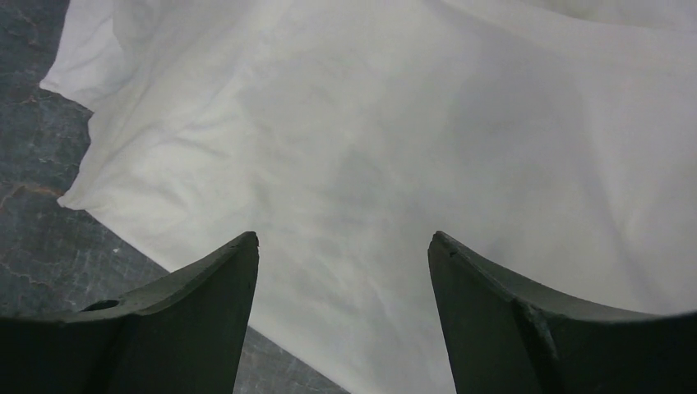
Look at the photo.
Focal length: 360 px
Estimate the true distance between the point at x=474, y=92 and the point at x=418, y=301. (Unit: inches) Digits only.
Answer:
5.5
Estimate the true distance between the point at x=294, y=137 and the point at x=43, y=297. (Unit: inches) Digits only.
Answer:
11.2
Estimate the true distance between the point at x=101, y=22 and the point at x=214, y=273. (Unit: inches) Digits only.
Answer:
15.1
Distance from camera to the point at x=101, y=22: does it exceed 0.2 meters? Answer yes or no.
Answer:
yes
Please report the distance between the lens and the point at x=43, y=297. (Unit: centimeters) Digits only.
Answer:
32.7
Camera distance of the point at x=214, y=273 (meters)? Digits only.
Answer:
0.099
